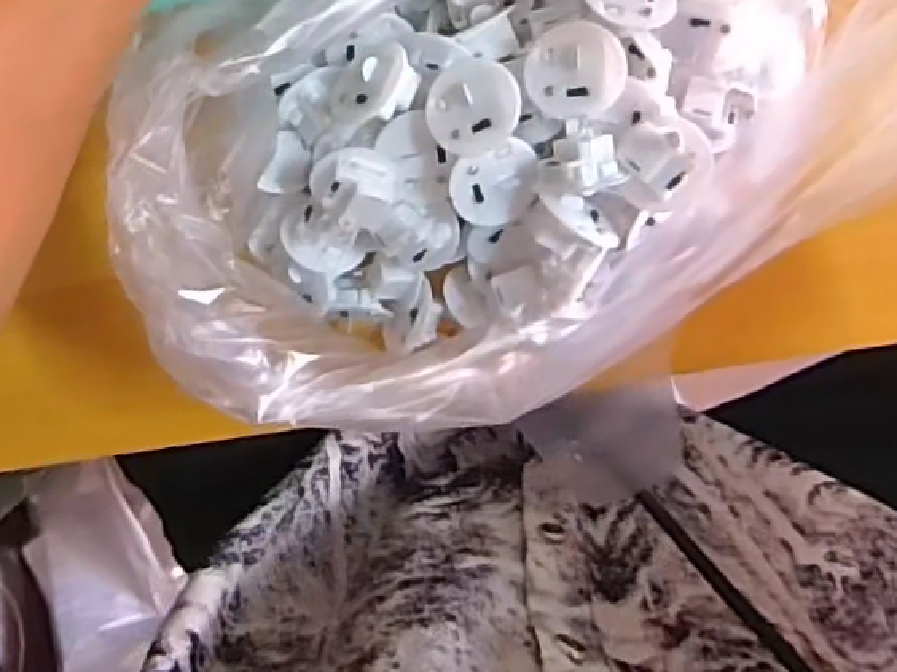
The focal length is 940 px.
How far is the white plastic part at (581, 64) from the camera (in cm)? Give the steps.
Opposite edges: (523, 70), (628, 70)
Physical span ≈ 3.5 cm
Apparent span = 628 − 523 = 105 px
Depth = focal length × physical span / apparent span = 940 × 3.5 / 105 = 31.3 cm
